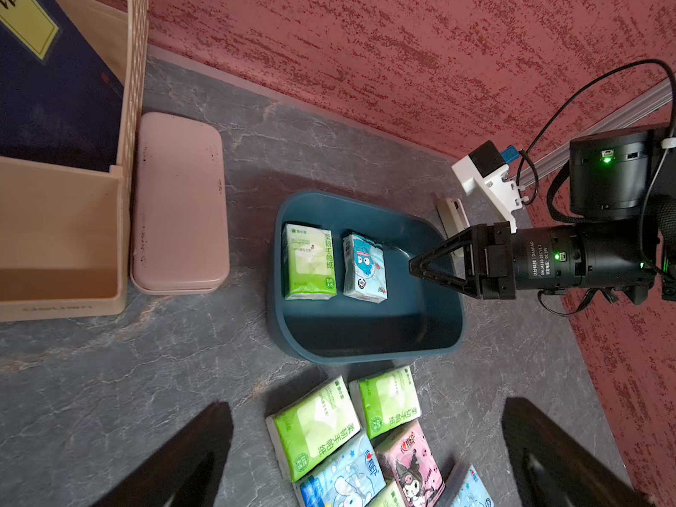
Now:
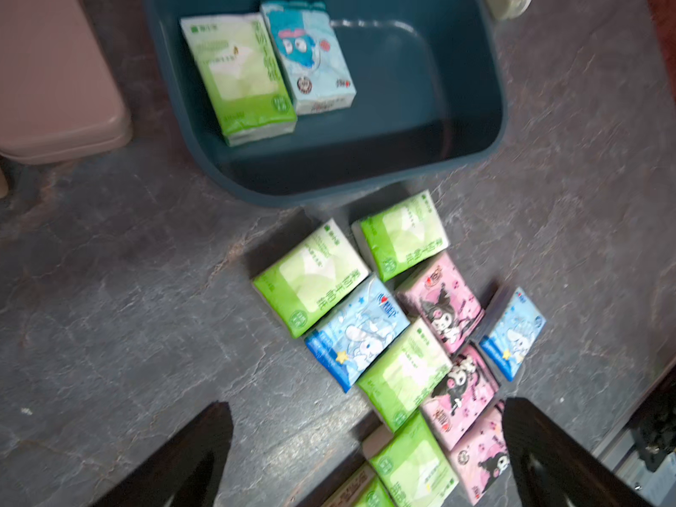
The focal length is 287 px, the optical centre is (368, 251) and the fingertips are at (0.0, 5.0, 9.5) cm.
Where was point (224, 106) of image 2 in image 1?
[296, 276]
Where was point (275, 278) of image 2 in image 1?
[293, 419]
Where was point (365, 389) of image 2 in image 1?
out of view
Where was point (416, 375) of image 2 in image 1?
out of view
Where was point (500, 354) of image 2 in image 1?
out of view
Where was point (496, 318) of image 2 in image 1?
[454, 493]
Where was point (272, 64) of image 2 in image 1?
[330, 259]
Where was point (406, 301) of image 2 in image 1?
[383, 462]
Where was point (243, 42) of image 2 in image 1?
[318, 243]
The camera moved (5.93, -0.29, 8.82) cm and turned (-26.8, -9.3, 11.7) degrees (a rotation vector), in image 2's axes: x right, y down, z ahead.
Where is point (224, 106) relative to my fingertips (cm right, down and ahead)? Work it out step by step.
In image 1: (296, 276)
Lens distortion: small
With the camera's turn undone = (296, 276) rotated by (26.8, 9.3, -11.7) degrees = (334, 148)
Disparity in x = 334 - 224 = 110 px
Pixels from centre = 334 - 368 = -34 px
Depth = (focal length * move right - pixels from centre * move ahead) / disparity = (287 * 5.93 - (-34) * 8.82) / 110 = (1701.91 - (-299.88)) / 110 = 2001.79 / 110 = 18.2 cm
Right of the camera ~ -9.1 cm
Down from the camera ~ -8.6 cm
From the fingertips = (right, down, depth) - fingertips = (-9.1, -8.6, 18.2) - (0.0, 5.0, 9.5) = (-9.1, -13.6, 8.7) cm
Between the fingers? no
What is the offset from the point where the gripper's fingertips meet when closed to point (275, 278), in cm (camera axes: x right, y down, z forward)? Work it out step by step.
In image 1: (293, 419)
Lens distortion: small
With the camera's turn undone = (293, 419) rotated by (26.8, 9.3, -11.7) degrees = (366, 273)
Disparity in x = 366 - 275 = 91 px
Pixels from centre = 366 - 368 = -2 px
Depth = (focal length * move right - pixels from centre * move ahead) / disparity = (287 * 5.93 - (-2) * 8.82) / 91 = (1701.91 - (-17.64)) / 91 = 1719.55 / 91 = 18.9 cm
Right of the camera = (x - centre x) * depth / focal length = (275 - 368) * 18.9 / 287 = -6.1 cm
Down from the camera = (y - centre y) * depth / focal length = (278 - 251) * 18.9 / 287 = 1.8 cm
From the fingertips = (right, down, depth) - fingertips = (-6.1, 1.8, 18.9) - (0.0, 5.0, 9.5) = (-6.1, -3.2, 9.4) cm
Between the fingers? no
